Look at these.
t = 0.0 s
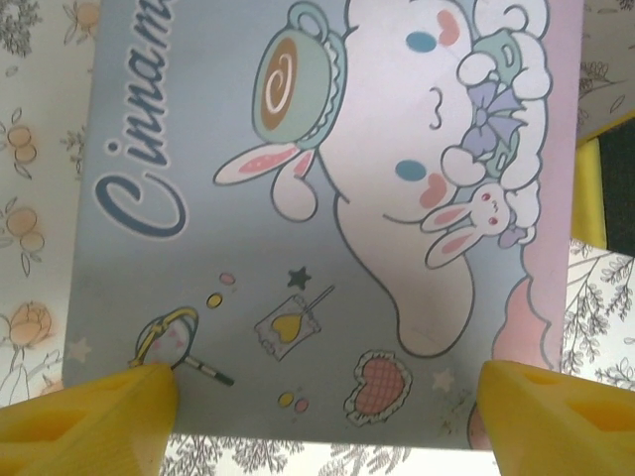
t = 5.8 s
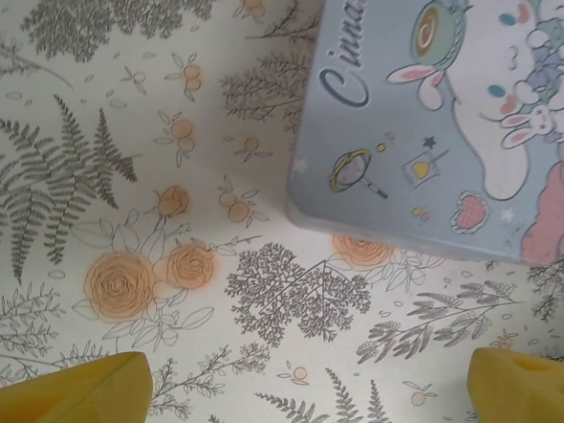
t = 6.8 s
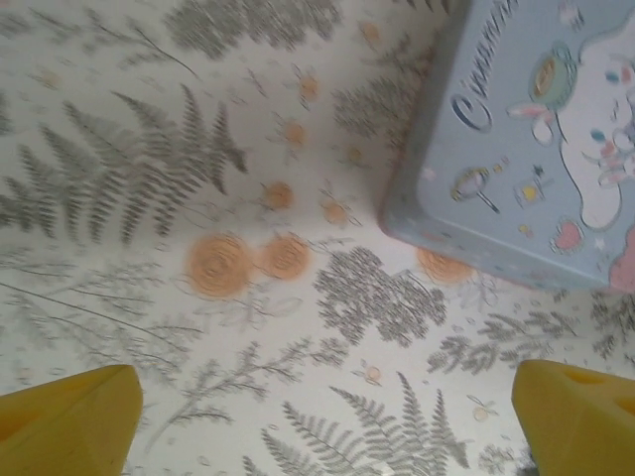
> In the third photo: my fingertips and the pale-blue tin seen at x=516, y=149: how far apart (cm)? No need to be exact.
Approx. 15 cm.
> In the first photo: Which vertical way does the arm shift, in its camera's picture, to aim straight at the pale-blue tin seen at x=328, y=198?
Up.
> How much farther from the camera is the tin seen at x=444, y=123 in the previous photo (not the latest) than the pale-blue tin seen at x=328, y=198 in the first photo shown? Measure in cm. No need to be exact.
6 cm.
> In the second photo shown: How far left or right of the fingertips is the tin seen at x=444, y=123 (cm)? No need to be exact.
Right: 6 cm.
